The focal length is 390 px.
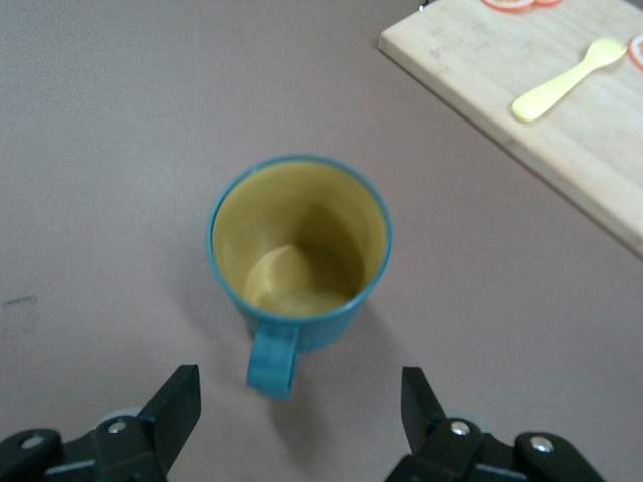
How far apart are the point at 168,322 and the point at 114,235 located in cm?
7.7

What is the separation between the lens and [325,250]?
0.27 m

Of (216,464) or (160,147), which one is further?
(160,147)

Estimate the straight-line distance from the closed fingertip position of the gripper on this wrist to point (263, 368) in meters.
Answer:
0.02

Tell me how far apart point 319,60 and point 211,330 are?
0.26 m

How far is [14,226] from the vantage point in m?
0.27

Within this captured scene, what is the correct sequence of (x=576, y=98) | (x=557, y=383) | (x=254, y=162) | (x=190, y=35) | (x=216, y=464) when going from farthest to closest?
(x=190, y=35) > (x=576, y=98) > (x=254, y=162) > (x=557, y=383) > (x=216, y=464)

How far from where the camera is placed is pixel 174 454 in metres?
0.13

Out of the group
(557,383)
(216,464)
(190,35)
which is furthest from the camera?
(190,35)

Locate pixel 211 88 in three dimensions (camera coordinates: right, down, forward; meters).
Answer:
(-0.097, -0.134, 0.331)

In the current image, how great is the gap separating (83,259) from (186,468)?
0.15 metres

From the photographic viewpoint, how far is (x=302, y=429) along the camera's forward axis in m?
0.23

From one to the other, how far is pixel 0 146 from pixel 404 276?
31.8cm

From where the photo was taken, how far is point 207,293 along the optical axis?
0.26 metres

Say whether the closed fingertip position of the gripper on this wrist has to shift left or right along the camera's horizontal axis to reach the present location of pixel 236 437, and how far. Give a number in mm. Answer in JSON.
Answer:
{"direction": "left", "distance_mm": 40}

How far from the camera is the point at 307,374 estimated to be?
0.24 meters

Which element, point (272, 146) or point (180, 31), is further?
point (180, 31)

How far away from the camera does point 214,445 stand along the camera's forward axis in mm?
219

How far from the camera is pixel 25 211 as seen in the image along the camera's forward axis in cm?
27.2

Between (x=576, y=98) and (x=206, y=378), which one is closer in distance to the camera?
(x=206, y=378)

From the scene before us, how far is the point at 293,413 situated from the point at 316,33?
1.089 ft

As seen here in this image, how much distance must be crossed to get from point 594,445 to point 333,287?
0.18 m

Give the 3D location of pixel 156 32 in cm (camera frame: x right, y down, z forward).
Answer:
(-15.5, -19.6, 35.6)

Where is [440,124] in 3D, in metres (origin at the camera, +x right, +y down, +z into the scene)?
(0.099, -0.103, 0.330)

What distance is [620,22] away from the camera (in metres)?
0.38

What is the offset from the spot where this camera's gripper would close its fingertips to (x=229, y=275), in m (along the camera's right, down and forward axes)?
(-0.037, -0.047, 0.031)

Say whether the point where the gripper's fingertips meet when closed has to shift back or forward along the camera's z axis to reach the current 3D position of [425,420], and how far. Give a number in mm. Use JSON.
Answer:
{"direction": "back", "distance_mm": 47}
